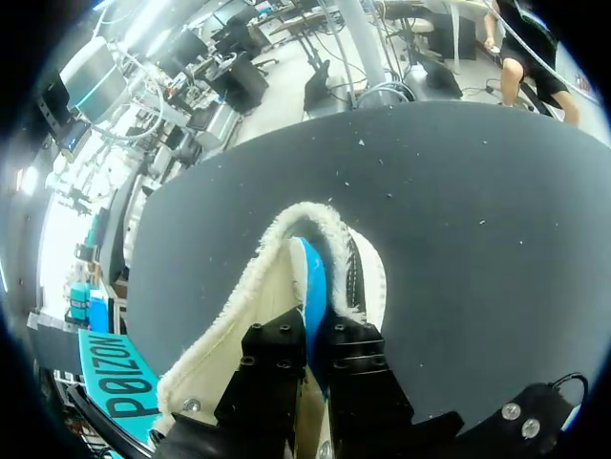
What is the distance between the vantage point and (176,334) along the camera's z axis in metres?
0.204

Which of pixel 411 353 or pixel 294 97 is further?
pixel 294 97

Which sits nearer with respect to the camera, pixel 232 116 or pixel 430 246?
pixel 430 246

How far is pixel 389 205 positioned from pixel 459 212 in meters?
0.054

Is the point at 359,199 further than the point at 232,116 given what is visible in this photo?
No

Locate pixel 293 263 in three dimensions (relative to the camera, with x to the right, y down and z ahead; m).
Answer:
(-0.010, 0.015, 0.109)

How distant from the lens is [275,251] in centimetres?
11.1

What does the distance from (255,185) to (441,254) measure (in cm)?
18.5

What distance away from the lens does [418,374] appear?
9.6 cm

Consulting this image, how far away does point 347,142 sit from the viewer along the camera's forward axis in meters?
0.171

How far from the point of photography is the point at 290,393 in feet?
0.170

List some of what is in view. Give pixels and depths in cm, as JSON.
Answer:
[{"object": "blue insole", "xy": [312, 277], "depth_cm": 9.7}]

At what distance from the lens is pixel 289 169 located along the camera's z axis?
0.622ft

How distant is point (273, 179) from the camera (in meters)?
0.196

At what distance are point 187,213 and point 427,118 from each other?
1.060ft

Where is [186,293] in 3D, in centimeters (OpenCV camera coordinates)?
(-15.7, 7.2, 21.1)

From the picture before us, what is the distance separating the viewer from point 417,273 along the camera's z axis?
0.386ft

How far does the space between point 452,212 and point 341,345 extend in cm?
11.5
